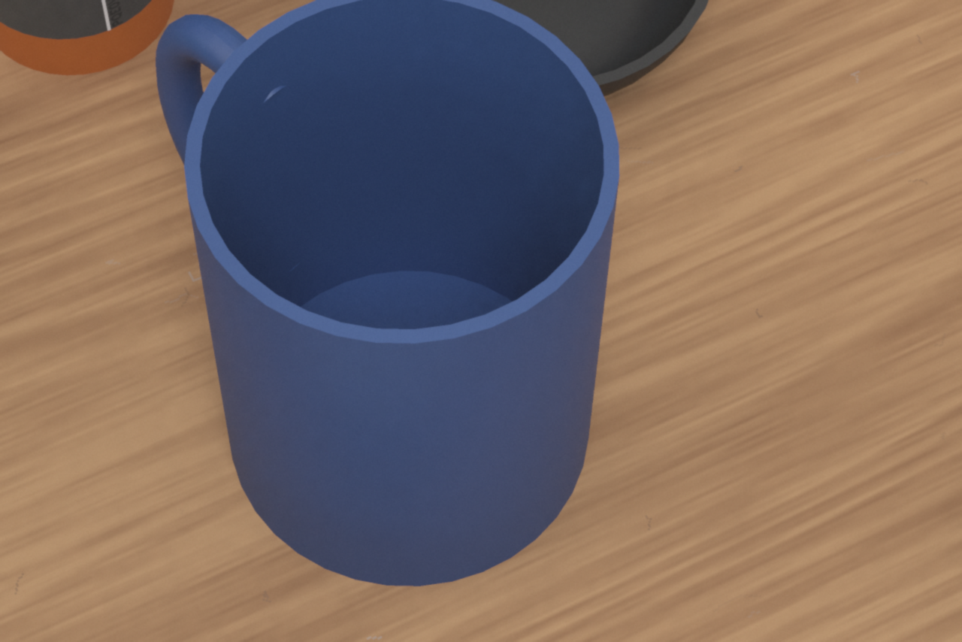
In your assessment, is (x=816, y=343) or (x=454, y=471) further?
(x=816, y=343)

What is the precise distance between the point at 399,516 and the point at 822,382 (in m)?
0.117

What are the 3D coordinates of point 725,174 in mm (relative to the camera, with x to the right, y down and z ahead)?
(61, -37, 573)

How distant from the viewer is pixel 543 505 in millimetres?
509

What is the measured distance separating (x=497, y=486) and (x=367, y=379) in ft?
0.196

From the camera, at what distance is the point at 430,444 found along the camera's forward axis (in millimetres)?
457

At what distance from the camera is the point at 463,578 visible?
51.6cm

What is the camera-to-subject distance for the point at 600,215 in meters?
0.437

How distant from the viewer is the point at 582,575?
51.7 cm

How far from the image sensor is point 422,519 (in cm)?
48.5

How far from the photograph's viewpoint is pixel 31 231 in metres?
0.561

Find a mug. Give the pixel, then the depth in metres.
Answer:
(398, 229), 0.537 metres

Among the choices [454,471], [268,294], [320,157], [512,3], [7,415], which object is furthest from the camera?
[512,3]

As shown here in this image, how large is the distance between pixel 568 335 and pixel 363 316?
106 millimetres

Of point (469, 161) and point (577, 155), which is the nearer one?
point (577, 155)

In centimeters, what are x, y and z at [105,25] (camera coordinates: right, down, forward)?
(-9.4, -7.3, 57.2)

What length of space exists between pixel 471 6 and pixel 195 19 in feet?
0.200

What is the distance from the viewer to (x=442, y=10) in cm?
46.5
